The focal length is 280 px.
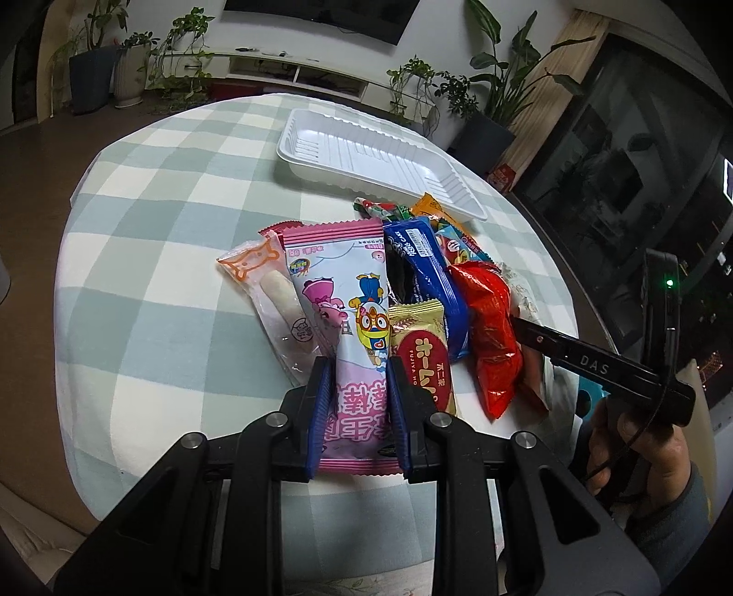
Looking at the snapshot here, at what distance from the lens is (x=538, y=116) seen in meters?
1.982

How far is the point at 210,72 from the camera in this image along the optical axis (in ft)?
4.233

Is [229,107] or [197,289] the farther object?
[229,107]

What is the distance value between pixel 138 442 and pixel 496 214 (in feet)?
1.826

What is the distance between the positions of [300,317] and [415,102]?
7.461 ft

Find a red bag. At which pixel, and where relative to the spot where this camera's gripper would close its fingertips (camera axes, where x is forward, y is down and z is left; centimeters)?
[490,330], offset (6.5, -0.6, -10.2)

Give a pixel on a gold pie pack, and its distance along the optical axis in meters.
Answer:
[422,358], 0.151 meters

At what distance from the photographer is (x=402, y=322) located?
0.155 meters

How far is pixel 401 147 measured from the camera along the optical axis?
447 mm

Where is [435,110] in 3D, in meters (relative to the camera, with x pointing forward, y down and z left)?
(1.966, -1.542, -0.664)

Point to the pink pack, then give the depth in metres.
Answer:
(351,321), 0.116 metres

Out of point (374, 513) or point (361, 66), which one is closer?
point (374, 513)

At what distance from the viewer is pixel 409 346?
15.1 cm

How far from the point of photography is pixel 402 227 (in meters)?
0.220

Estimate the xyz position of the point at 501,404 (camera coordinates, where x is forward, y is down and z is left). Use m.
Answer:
(0.190, 0.088, -0.115)

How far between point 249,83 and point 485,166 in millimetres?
2181

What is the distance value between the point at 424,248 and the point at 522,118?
294.8 cm

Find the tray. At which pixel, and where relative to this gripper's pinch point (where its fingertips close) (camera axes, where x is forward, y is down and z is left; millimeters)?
[380, 156], offset (292, -257, -39)

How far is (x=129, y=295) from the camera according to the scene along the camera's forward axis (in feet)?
0.483

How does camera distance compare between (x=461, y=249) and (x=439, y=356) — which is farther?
(x=461, y=249)

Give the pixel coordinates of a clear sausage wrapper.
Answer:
(275, 298)

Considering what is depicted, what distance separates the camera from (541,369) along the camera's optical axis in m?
0.190

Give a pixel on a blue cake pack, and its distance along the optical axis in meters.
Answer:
(426, 266), 0.201 meters
